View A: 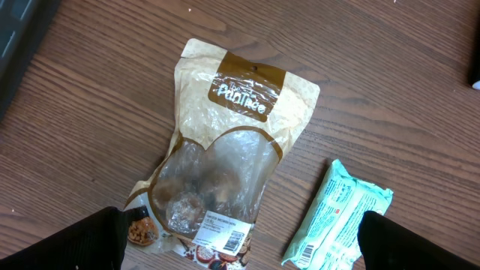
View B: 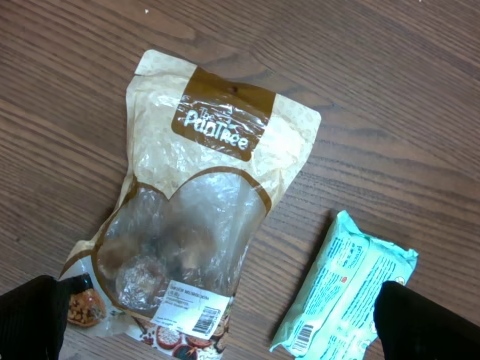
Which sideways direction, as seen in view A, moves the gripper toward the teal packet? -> right
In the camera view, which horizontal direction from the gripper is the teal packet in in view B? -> right
